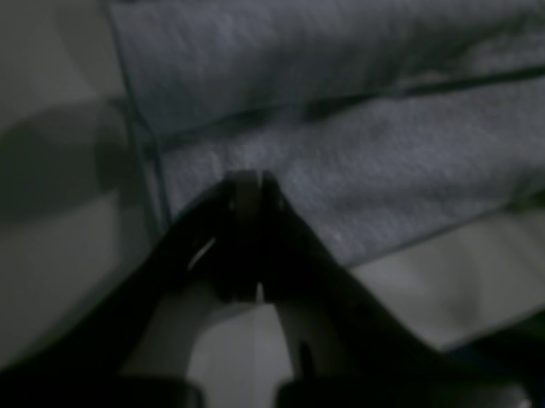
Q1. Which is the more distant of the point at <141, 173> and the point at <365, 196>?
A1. I'd go with the point at <365, 196>.

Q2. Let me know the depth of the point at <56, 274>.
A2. Somewhere near 107 millimetres.

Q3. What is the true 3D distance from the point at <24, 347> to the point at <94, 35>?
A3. About 119 millimetres.

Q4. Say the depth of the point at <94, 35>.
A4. 112 millimetres or so.

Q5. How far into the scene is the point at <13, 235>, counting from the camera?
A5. Maybe 104 millimetres.

